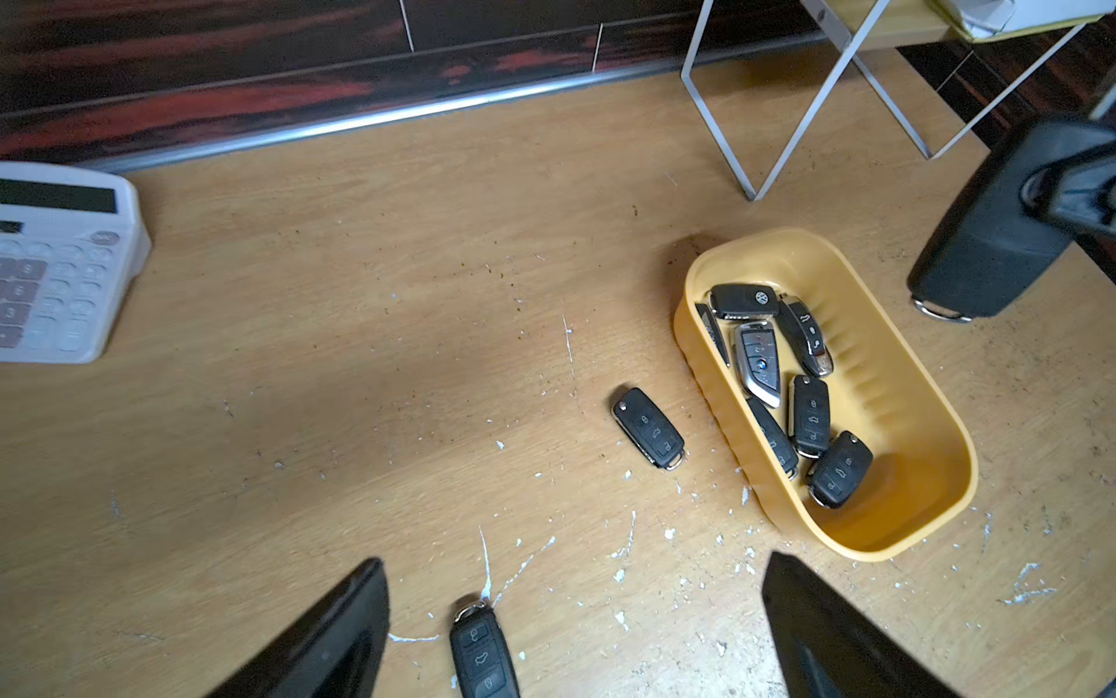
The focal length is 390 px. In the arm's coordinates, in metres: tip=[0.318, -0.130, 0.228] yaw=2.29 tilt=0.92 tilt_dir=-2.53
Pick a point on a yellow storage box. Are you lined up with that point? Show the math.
Yellow storage box: pixel (894, 385)
Going straight down, the gripper lands at: (533, 557)
Offset right in the picture: about 0.302 m
Offset up in the picture: about 0.123 m
Picture right, in the arm's axes = (cos(yaw), sin(yaw)) = (cos(2.29), sin(2.29)) = (-0.659, 0.752)
Picture up, in the arm's axes = (-sin(yaw), cos(yaw)) = (-0.752, -0.659)
Move = offset right * picture right + offset up * picture up = 0.302 * (-0.659, 0.752) + 0.123 * (-0.752, -0.659) = (-0.292, 0.146) m
Goal = tip + move = (0.318, -0.130) + (-0.292, 0.146) = (0.026, 0.016) m
Distance to move = sqrt((-0.292)^2 + 0.146^2) = 0.326 m
Lined up (within 0.02 m)? 0.326 >= 0.02, so no
